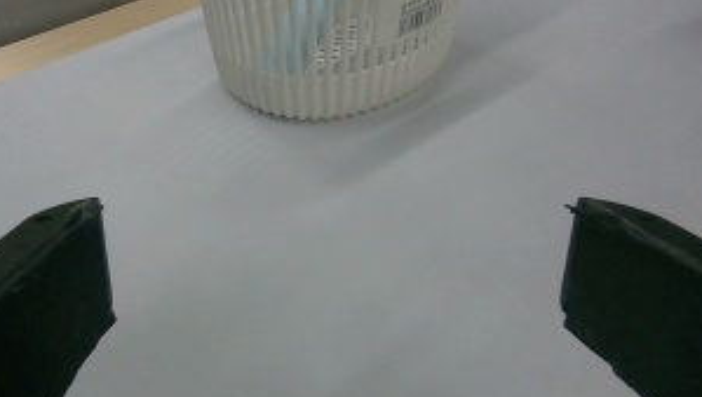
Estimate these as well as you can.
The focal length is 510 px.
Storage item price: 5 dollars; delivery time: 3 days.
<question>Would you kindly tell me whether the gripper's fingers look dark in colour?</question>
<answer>Yes, they look dark.</answer>
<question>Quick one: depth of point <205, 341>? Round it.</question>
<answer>0.19 metres</answer>
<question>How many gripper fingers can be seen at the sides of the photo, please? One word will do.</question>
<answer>Two</answer>
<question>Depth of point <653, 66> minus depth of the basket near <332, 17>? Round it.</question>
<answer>0.11 metres</answer>
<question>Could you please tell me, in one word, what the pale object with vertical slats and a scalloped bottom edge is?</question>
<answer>Basket</answer>
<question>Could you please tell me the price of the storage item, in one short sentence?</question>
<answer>The storage item costs 5 dollars.</answer>
